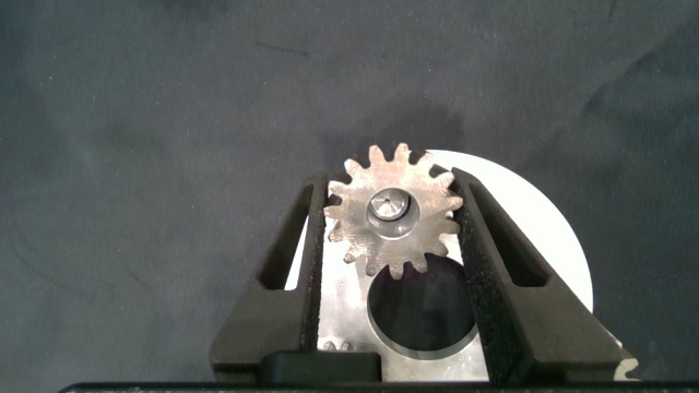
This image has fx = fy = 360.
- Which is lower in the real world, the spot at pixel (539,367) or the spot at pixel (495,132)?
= spot at pixel (495,132)
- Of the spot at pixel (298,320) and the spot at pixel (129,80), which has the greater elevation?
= spot at pixel (298,320)
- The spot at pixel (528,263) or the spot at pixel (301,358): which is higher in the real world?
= spot at pixel (301,358)
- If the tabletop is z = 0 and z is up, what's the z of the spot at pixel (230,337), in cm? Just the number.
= 9.7
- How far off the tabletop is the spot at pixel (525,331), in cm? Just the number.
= 8.8
